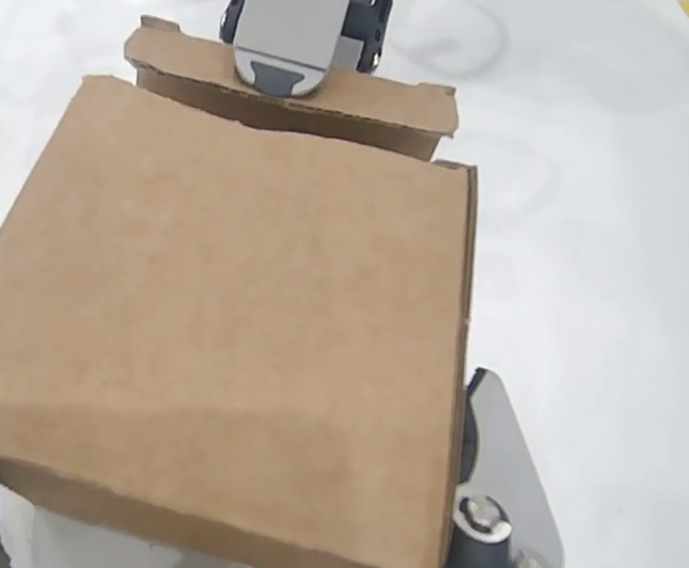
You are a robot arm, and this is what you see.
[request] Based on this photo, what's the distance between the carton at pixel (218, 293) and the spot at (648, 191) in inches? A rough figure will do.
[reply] 9 inches.
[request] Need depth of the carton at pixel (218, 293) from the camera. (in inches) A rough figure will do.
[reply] 3 inches.
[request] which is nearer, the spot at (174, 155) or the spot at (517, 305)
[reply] The spot at (174, 155).
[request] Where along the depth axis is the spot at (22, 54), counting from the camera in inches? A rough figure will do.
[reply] 8 inches.
